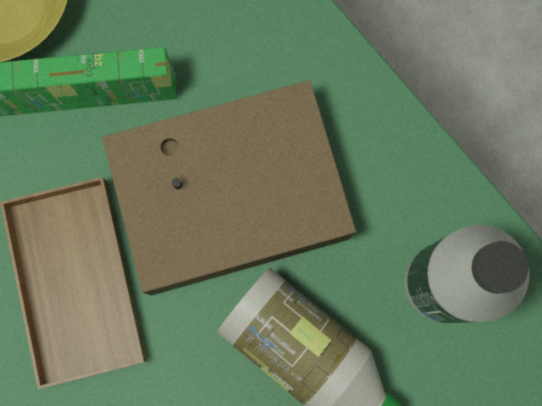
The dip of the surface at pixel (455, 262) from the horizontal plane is 61°.
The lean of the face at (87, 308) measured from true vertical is 90°.
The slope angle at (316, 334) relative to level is 26°.
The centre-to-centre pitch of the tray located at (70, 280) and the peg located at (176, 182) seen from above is 11 centimeters.
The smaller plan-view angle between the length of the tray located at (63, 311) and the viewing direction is 15°.
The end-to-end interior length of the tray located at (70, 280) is 14 centimeters.
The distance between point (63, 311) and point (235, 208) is 16 centimeters.
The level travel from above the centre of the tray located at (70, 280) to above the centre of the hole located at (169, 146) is 12 centimeters.
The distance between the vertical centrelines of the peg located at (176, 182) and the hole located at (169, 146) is 3 centimeters.
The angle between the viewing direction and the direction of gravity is 9°.
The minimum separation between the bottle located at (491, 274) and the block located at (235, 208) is 5 centimeters.
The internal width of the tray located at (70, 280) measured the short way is 8 centimeters.
